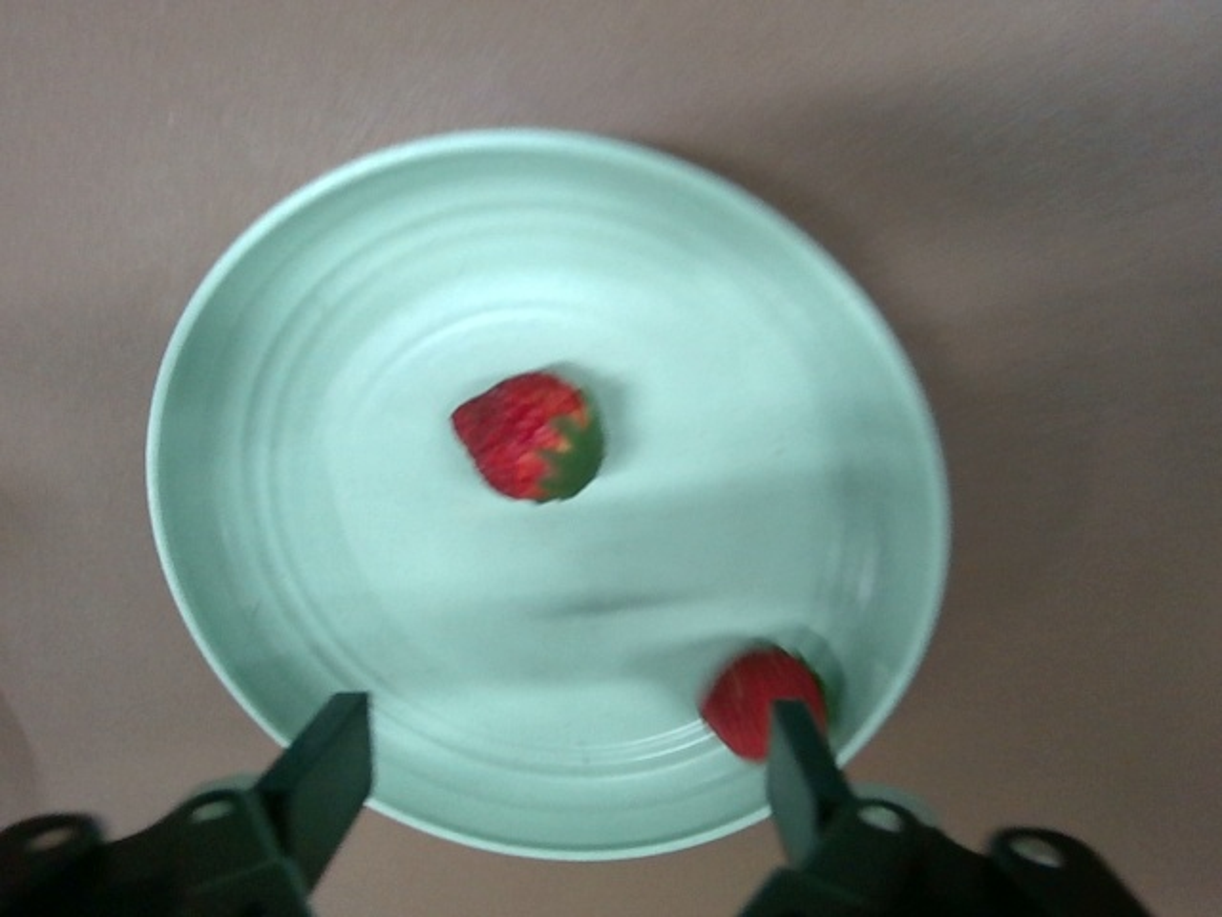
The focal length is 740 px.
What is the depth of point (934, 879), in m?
0.10
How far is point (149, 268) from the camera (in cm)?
19.5
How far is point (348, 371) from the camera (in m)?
0.20
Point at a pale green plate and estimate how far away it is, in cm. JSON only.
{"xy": [251, 631], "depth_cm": 21.2}
